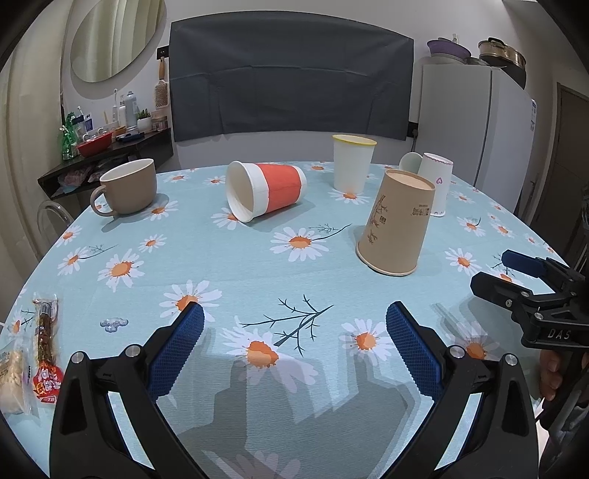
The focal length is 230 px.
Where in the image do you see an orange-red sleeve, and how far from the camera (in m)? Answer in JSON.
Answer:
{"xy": [267, 190], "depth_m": 0.253}

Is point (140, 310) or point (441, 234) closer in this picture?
point (140, 310)

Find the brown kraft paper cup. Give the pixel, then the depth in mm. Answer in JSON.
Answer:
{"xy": [398, 225], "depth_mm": 184}

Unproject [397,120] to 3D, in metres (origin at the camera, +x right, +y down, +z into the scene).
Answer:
(0.535, -0.617, 0.965)

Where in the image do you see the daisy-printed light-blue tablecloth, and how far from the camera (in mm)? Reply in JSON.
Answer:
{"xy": [221, 265], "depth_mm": 209}

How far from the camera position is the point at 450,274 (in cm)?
20.5

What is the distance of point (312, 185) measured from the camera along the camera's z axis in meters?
0.385

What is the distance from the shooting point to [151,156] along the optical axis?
0.690 m

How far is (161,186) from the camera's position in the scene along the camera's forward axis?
1.257ft

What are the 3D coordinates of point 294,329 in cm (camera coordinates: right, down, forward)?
(0.0, 6.5, 15.6)

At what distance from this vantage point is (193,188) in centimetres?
37.2

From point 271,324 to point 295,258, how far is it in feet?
0.264

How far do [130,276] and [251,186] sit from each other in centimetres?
16.3

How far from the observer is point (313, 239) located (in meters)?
0.252

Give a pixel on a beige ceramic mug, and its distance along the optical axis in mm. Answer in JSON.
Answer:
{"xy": [129, 186], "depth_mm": 259}

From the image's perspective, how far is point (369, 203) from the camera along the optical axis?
0.337 metres

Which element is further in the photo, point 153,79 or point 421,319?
point 153,79

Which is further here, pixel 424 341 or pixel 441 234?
pixel 441 234

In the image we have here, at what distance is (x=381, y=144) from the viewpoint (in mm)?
1035

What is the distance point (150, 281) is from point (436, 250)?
1.054ft

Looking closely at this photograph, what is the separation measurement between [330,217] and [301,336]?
0.585 ft
